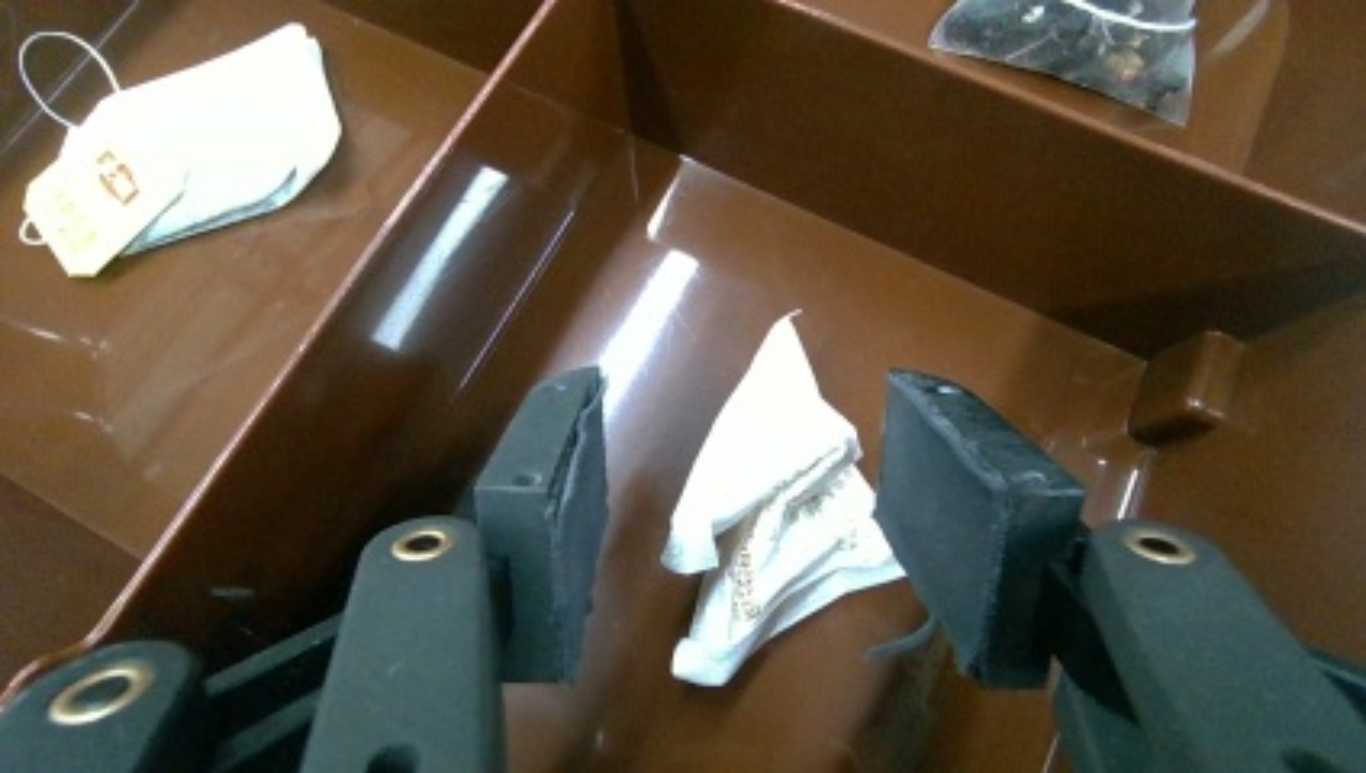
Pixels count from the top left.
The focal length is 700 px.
**Please, the length of the tagged tea bag? Answer in m.**
0.067

**farther from camera: the tagged tea bag or the crumpled white paper sachet?**
tagged tea bag

